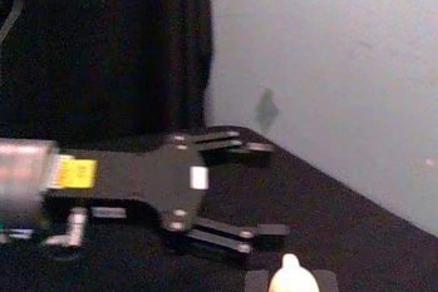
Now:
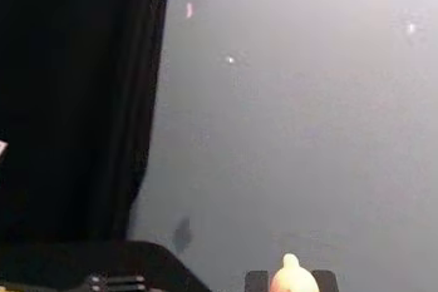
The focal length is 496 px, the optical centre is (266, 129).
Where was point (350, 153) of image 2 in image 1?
out of view
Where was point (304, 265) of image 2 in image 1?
[421, 109]
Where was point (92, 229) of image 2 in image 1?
[168, 123]
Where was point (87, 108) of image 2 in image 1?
out of view
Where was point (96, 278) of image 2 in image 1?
[179, 137]
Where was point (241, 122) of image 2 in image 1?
out of view
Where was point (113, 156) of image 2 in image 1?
[175, 39]
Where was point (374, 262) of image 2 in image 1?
out of view
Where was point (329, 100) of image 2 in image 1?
out of view
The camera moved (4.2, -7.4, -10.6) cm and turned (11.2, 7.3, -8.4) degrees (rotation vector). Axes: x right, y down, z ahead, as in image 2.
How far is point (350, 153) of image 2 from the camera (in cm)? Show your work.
Match in image 1: out of view, so can't triangulate
Estimated depth ≈ 59.0 cm
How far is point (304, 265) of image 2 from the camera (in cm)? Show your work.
Match in image 1: (421, 109)
Lens distortion: small
With the camera's turn undone = (421, 109) rotated by (-11.2, -7.3, 8.4) degrees = (350, 224)
Shift in x = 350 - 304 = 46 px
Pixels from centre = 350 - 266 = 84 px
Depth = (focal length · move right - pixels from centre · move ahead) / shift = (496 · 4.2 - 84 · (-10.6)) / 46 = (2083.2 - (-890.4)) / 46 = 2973.6 / 46 = 64.6 cm
